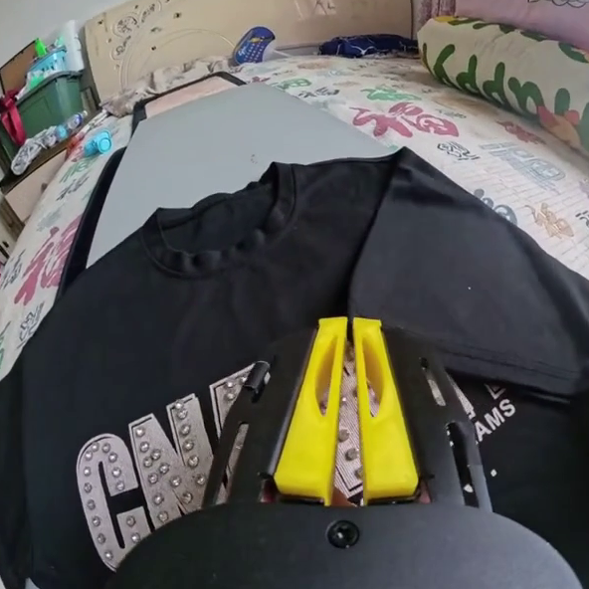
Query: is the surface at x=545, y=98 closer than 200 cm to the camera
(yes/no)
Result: yes
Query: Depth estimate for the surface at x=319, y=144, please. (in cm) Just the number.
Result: 75.6
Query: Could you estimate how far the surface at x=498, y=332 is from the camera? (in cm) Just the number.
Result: 33.4
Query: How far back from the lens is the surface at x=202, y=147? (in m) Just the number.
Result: 0.876
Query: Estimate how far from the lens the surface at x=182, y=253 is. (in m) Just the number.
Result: 0.520
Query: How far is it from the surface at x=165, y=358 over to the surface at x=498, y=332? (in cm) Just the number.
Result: 50.6
